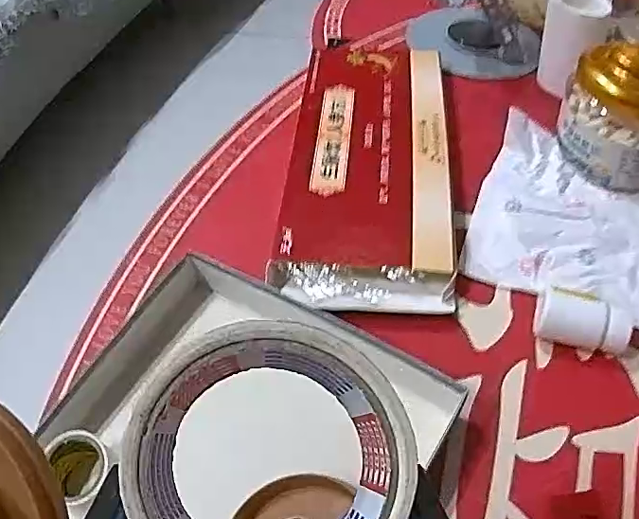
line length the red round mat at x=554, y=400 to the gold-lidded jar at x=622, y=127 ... 21.5 cm
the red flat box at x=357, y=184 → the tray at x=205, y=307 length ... 14.2 cm
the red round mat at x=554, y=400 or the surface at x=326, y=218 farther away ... The surface at x=326, y=218
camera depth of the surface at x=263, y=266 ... 41.9 cm
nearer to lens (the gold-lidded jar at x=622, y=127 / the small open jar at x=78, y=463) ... The small open jar
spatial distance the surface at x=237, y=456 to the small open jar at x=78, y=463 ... 10.0 cm
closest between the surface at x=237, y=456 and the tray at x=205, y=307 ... The surface at x=237, y=456
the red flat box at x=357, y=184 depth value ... 43.0 cm
